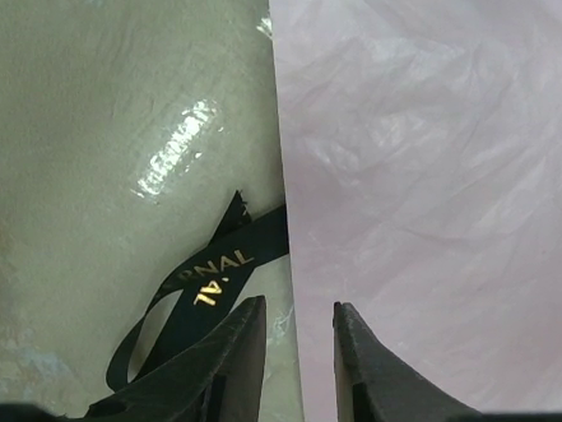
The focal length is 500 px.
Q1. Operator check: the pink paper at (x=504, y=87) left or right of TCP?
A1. Right for the pink paper at (x=504, y=87).

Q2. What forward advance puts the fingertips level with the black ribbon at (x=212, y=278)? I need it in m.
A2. I'd say 0.061 m.

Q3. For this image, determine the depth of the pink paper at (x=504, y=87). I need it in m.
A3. The pink paper at (x=504, y=87) sits about 0.213 m away.

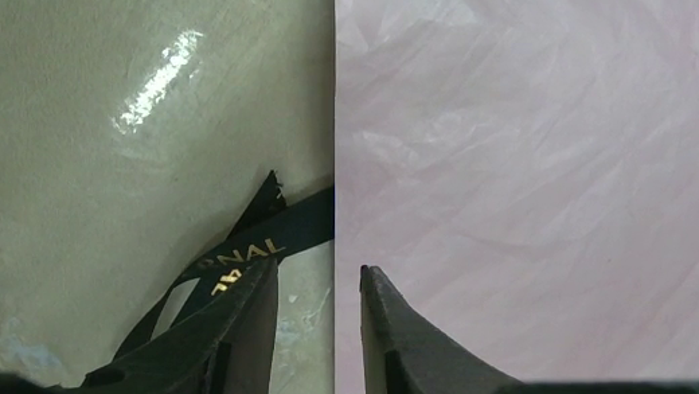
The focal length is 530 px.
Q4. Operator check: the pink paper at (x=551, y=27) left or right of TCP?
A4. Right for the pink paper at (x=551, y=27).

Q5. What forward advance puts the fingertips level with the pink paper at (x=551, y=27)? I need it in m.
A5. I'd say 0.089 m.

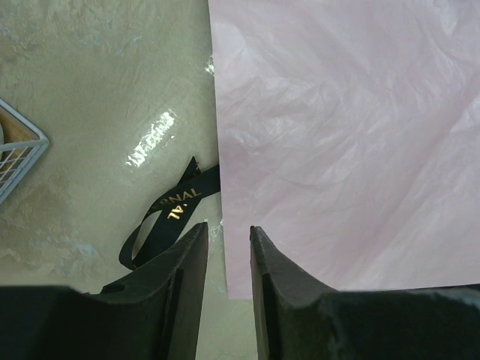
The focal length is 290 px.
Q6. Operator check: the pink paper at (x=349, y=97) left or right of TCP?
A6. Right for the pink paper at (x=349, y=97).

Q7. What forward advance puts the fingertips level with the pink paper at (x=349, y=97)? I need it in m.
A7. I'd say 0.129 m.

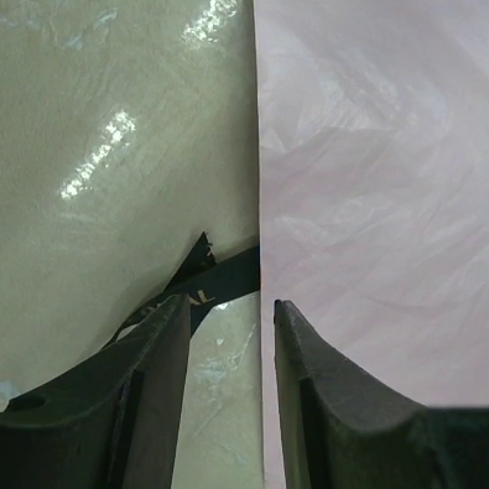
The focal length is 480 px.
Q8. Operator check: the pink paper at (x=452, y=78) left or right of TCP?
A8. Right for the pink paper at (x=452, y=78).

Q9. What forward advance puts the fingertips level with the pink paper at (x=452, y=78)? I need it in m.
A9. I'd say 0.109 m.

